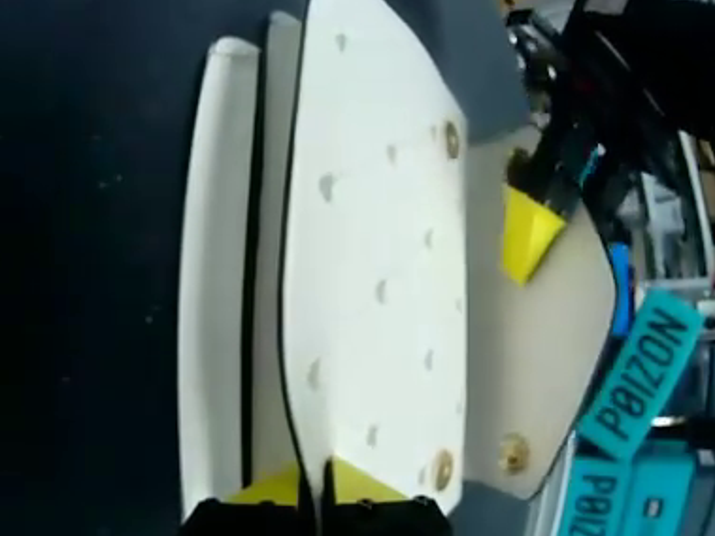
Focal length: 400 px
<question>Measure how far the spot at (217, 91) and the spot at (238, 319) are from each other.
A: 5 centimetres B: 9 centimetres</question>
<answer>B</answer>
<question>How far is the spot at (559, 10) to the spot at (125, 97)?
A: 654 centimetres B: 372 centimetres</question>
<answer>B</answer>
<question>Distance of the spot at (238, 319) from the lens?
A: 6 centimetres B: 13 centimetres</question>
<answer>B</answer>
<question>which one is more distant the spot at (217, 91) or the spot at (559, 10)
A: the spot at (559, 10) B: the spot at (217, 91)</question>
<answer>A</answer>
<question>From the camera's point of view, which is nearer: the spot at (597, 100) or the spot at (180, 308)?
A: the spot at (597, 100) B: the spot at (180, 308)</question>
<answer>B</answer>
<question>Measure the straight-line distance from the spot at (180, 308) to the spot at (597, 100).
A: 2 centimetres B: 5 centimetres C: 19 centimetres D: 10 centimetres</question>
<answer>C</answer>
